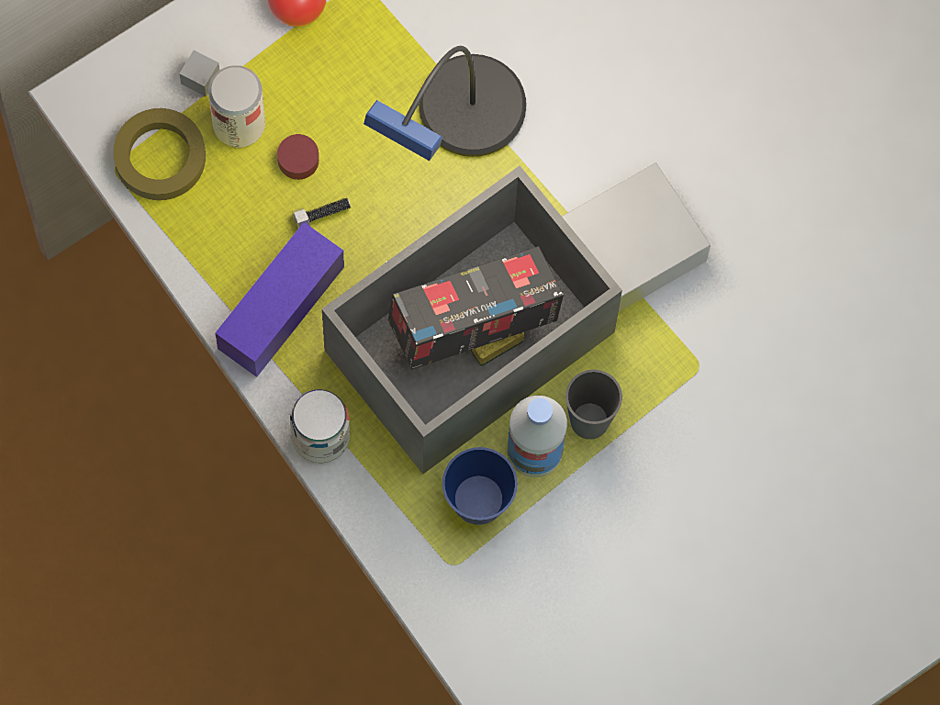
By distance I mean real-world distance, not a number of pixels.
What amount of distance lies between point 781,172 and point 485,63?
0.398m

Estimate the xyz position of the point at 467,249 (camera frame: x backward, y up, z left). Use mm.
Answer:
(-4702, 128, 3)

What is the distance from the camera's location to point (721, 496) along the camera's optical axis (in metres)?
4.646

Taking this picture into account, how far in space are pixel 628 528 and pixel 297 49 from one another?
0.748 metres

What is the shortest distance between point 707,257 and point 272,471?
1.038 metres

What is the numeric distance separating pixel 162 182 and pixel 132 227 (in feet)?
0.222

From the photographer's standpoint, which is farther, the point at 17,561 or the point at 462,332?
the point at 17,561

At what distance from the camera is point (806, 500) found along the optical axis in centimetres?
464.6

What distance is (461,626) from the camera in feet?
15.068

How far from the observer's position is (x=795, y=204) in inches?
187.36

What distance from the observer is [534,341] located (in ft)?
15.405

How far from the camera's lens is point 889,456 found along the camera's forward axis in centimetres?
466.5

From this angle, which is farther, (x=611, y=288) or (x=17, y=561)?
(x=17, y=561)

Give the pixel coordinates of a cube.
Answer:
(198, 72)

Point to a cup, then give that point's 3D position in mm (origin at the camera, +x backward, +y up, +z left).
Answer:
(592, 402), at (-4669, -62, -151)

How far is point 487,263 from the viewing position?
4.578 metres

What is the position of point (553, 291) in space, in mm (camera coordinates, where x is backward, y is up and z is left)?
(-4569, 74, -100)

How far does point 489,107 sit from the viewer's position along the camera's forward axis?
4.769m

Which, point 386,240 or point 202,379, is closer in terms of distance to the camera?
point 386,240
